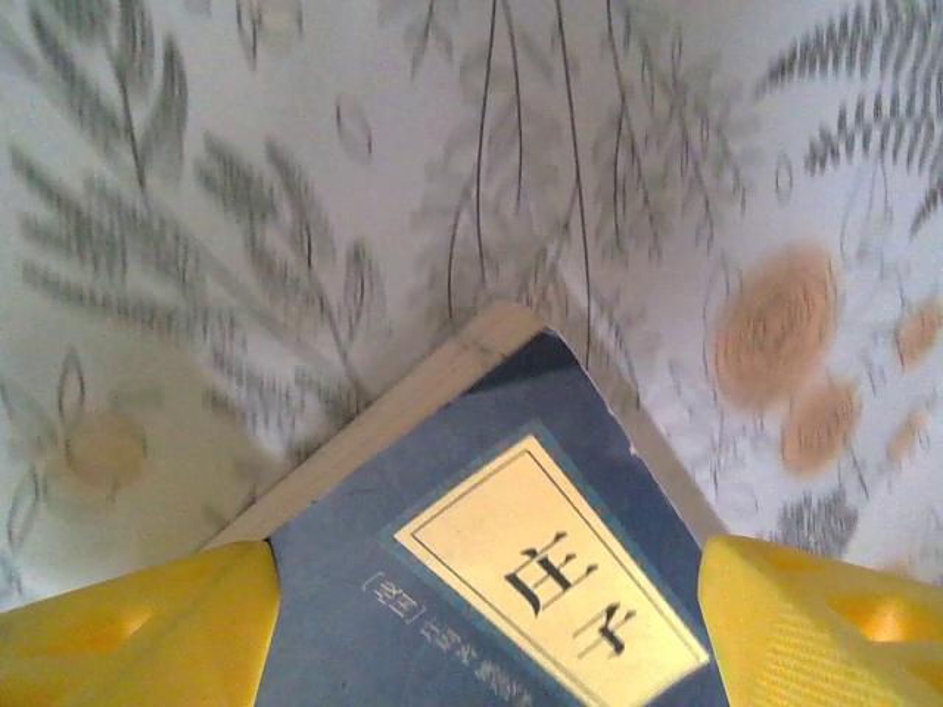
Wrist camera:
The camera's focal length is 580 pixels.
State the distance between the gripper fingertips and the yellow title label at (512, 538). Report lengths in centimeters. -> 1.6 centimeters
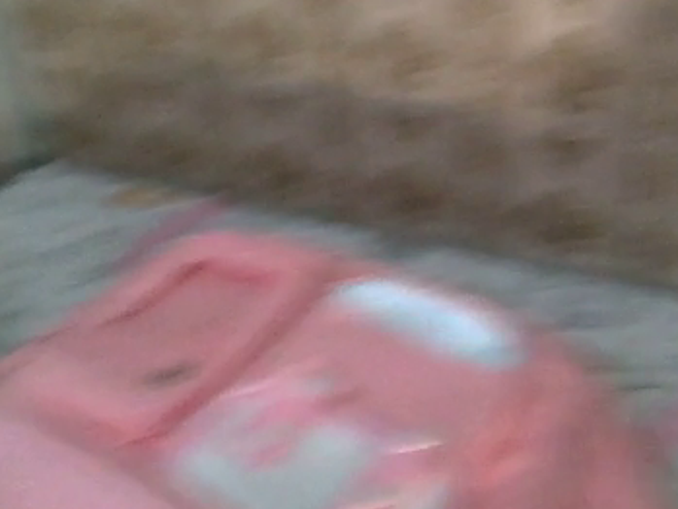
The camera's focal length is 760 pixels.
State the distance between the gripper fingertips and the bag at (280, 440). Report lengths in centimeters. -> 25.2 centimeters
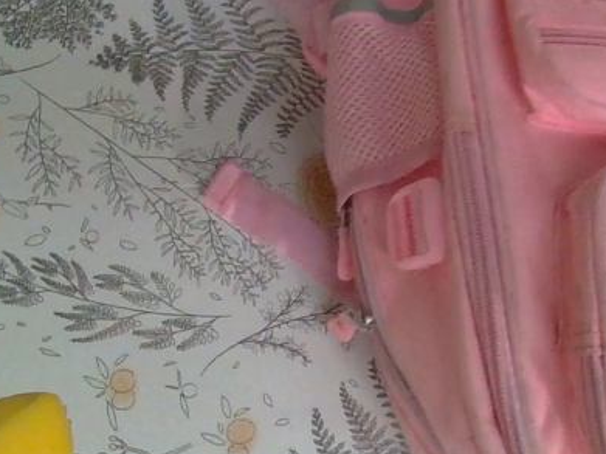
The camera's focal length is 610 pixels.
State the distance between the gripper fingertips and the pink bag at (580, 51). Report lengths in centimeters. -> 18.7 centimeters
